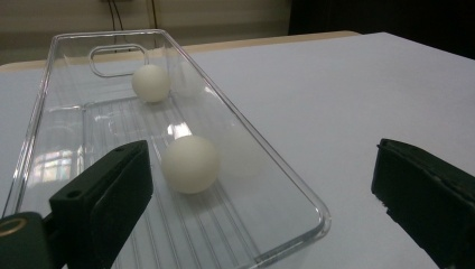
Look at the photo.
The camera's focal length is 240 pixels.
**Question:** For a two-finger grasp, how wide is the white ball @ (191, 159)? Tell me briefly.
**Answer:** Just about 3.8 centimeters.

